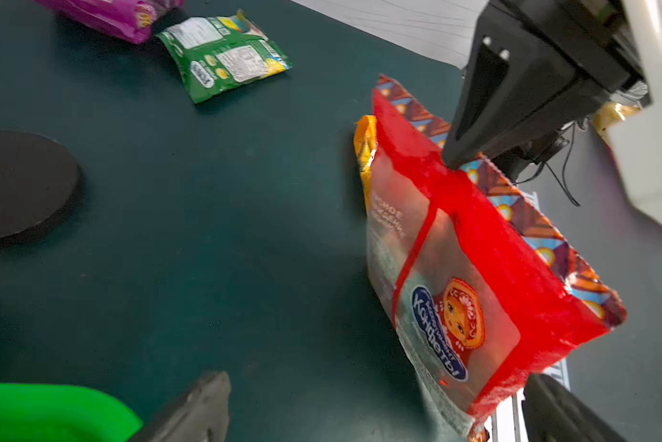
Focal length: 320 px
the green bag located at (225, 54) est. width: 14 centimeters
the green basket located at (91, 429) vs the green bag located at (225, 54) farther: The green bag
